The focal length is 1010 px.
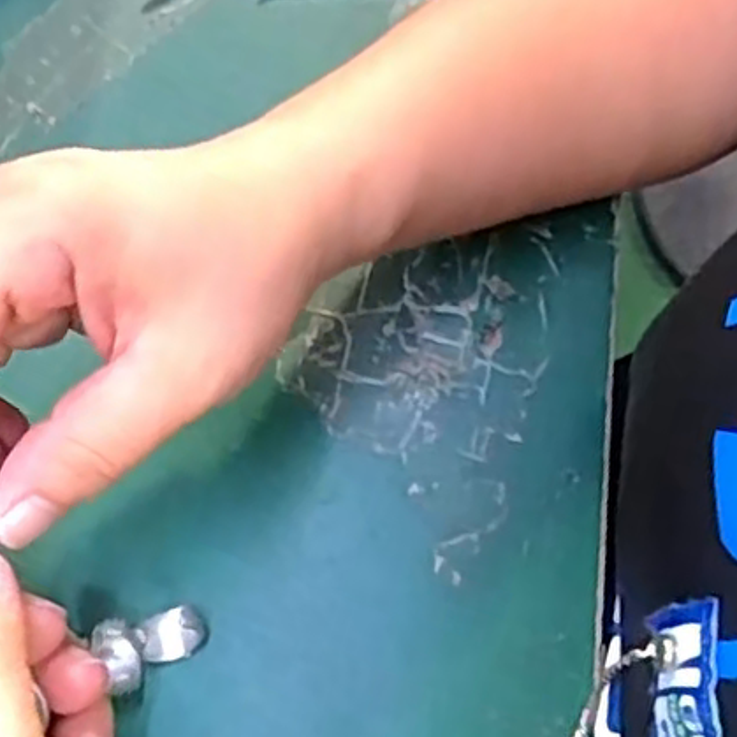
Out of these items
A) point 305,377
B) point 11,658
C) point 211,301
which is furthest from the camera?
point 305,377

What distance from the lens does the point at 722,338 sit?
0.721 ft

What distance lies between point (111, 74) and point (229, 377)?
0.563ft

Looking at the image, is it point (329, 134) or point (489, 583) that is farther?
point (489, 583)

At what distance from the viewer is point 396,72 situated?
263 mm

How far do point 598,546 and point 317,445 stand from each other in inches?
3.33

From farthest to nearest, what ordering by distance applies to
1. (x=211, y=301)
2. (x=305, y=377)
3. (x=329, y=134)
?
(x=305, y=377) → (x=329, y=134) → (x=211, y=301)

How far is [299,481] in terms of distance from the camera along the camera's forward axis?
293mm

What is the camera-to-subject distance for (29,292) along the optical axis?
0.20m

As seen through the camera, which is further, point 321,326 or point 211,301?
point 321,326

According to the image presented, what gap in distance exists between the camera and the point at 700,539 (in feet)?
0.70

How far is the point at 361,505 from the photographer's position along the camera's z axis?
29.1cm

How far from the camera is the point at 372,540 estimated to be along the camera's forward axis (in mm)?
287

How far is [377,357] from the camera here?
308mm

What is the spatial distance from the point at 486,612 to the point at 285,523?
0.06 meters

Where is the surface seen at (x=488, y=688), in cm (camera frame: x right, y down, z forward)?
(3.1, 8.5, 27.2)

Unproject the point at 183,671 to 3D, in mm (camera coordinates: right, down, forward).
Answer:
(-50, 82, 272)

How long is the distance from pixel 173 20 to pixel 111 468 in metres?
0.20

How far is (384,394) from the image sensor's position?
30.3 centimetres

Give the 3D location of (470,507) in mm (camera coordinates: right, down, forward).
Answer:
(29, 40, 292)

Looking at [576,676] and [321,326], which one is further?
[321,326]
